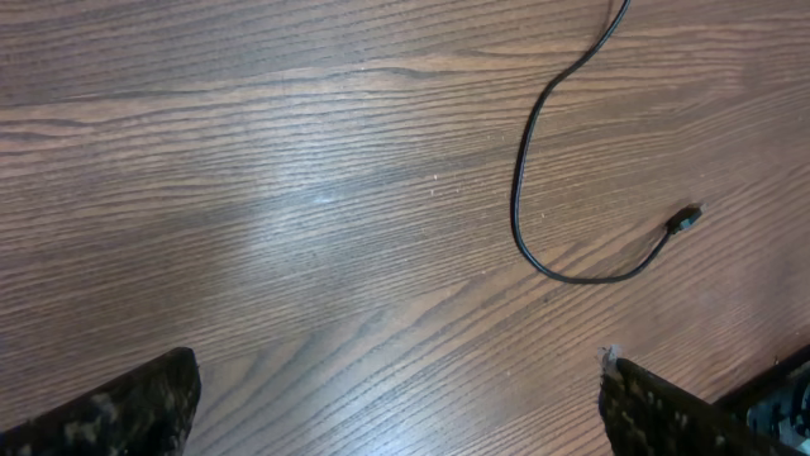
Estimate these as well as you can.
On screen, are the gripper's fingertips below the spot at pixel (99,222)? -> Yes.
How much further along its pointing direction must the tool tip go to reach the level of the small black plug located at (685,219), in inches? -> 10.7 inches.
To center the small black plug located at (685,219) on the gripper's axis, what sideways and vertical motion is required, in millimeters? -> Right 258 millimeters, then down 87 millimeters.
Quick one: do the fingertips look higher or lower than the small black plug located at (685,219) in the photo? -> Lower.
